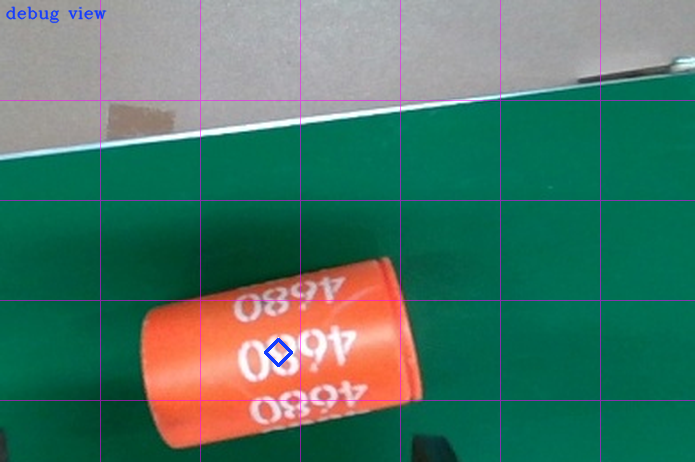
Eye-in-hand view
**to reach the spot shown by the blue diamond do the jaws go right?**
yes

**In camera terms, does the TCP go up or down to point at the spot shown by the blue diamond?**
up

